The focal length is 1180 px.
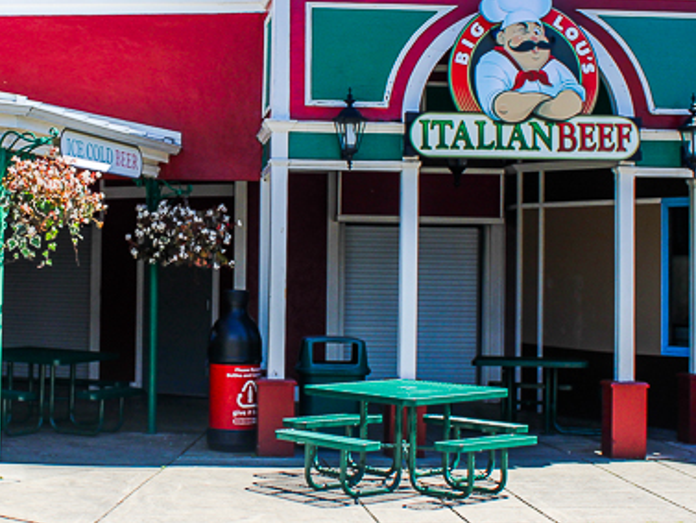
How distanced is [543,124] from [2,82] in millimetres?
5734

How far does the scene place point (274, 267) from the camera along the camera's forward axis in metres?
10.6

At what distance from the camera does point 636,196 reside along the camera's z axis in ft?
43.3

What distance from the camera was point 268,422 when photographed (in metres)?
10.5

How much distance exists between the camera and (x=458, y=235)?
14487 millimetres

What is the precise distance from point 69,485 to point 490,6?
550cm

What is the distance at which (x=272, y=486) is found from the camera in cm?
916

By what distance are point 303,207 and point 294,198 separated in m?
0.15

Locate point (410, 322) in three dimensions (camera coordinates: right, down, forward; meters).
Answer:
(0.55, 0.54, 10.61)

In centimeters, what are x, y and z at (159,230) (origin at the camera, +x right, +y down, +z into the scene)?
(-175, -29, 1094)

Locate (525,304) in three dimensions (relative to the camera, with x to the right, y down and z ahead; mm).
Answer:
(2098, 497, 14253)

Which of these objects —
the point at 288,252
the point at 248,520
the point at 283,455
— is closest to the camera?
the point at 248,520

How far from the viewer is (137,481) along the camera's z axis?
9151 mm

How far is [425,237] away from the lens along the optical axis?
47.2 feet

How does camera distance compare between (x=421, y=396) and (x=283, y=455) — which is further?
(x=283, y=455)

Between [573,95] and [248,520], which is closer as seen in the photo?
[248,520]

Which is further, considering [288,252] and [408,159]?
[288,252]

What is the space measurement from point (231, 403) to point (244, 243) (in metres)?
3.37

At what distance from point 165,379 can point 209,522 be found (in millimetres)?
7137

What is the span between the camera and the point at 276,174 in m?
10.5

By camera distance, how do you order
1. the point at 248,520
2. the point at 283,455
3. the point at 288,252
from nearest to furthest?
the point at 248,520 < the point at 283,455 < the point at 288,252

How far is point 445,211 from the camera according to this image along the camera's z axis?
14.3 meters

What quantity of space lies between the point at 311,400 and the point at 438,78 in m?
4.49
